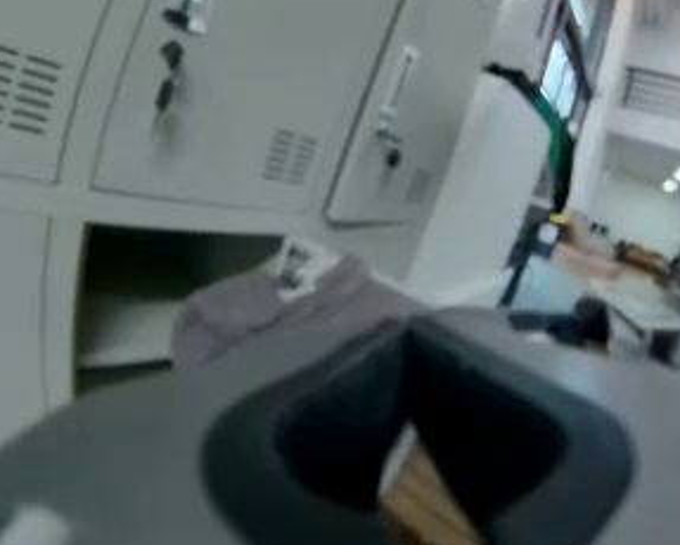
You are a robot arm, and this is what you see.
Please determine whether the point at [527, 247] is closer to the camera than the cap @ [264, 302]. No
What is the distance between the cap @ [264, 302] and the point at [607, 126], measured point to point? 610.4 centimeters
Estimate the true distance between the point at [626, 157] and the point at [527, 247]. 469.0 centimeters
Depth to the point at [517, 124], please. 68.8 centimeters
